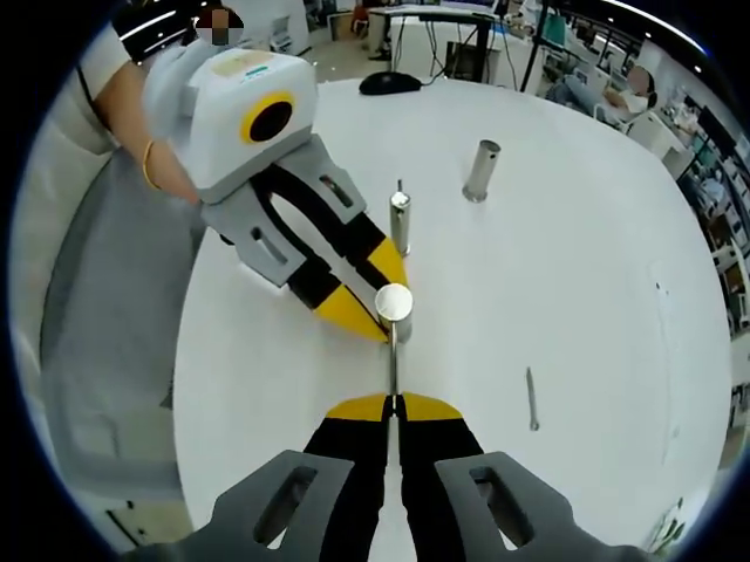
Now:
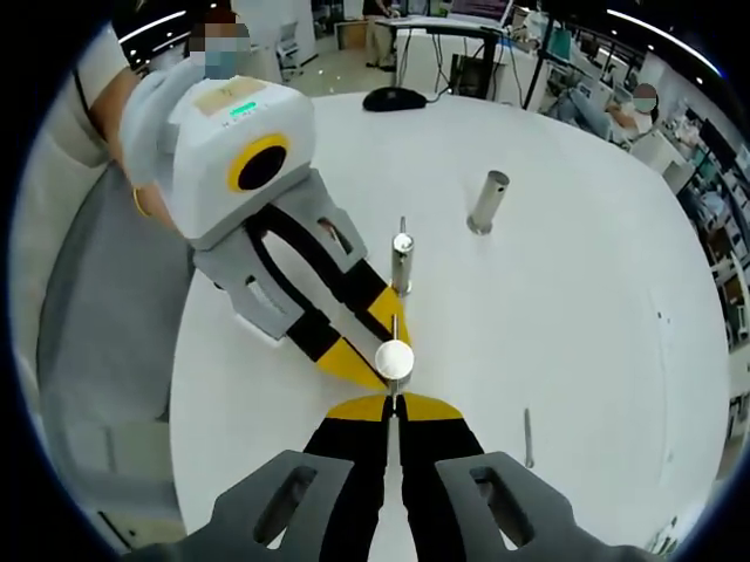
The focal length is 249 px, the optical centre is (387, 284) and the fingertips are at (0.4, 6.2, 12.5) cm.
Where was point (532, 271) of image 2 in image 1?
[528, 235]
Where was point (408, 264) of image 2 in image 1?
[405, 221]
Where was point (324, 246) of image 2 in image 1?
[325, 200]
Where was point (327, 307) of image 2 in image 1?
[328, 256]
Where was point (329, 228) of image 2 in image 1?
[330, 185]
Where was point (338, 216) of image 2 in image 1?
[338, 174]
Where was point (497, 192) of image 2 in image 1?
[489, 159]
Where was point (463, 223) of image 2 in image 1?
[458, 191]
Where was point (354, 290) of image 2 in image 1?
[354, 239]
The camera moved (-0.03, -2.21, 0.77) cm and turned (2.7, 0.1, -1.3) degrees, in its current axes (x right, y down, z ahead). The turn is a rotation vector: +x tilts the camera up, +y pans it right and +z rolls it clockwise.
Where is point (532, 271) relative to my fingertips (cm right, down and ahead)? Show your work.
Same point in image 1: (528, 235)
Lens distortion: too large to triangulate
Depth by eye ≈ 21.0 cm
Right of the camera ≈ 13.9 cm
Down from the camera ≈ -1.3 cm
From the fingertips = (right, down, depth) - fingertips = (13.9, -1.3, 21.0) - (0.4, 6.2, 12.5) = (13.5, -7.5, 8.5) cm
Would the fingertips close on that exact spot? no
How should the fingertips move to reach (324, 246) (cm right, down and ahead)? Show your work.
Same point in image 1: (325, 200)
Lens distortion: too large to triangulate
Depth by eye ≈ 13.1 cm
Right of the camera ≈ -3.5 cm
Down from the camera ≈ -2.1 cm
From the fingertips = (right, down, depth) - fingertips = (-3.5, -2.1, 13.1) - (0.4, 6.2, 12.5) = (-3.9, -8.3, 0.6) cm
Would the fingertips close on that exact spot? no
